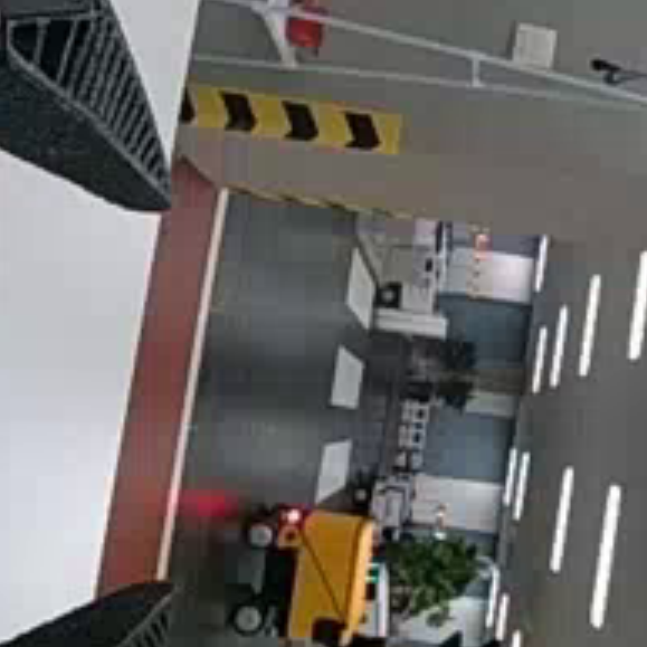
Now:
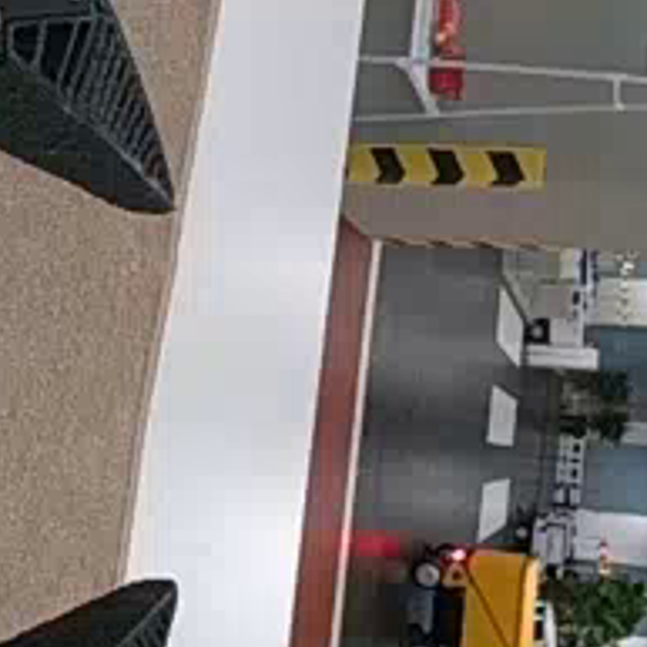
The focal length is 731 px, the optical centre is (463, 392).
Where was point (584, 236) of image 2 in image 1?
[437, 207]
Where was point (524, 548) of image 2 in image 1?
[362, 510]
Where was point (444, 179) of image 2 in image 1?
[297, 134]
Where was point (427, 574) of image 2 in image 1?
[260, 535]
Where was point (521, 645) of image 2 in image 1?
[352, 605]
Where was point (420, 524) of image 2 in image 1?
[257, 483]
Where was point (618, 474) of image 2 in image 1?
[459, 441]
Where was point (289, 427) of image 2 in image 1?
[102, 389]
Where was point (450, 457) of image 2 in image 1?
[291, 417]
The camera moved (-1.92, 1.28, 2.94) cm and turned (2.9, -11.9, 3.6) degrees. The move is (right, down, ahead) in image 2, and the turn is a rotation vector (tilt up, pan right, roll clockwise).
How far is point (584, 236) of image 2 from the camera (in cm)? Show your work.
Same point in image 1: (437, 207)
Lens distortion: small
Corrected for the turn = (437, 207) rotated by (-2.9, 11.9, -3.6) degrees = (579, 241)
Disparity in x = 579 - 584 = -5 px, too small to triangulate
Depth ≈ 276.0 cm
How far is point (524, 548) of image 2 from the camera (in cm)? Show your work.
Same point in image 1: (362, 510)
Lens distortion: small
Corrected for the turn = (362, 510) rotated by (-2.9, 11.9, -3.6) degrees = (523, 549)
Disparity in x = 523 - 524 = -1 px, too small to triangulate
Depth ≈ 977.1 cm
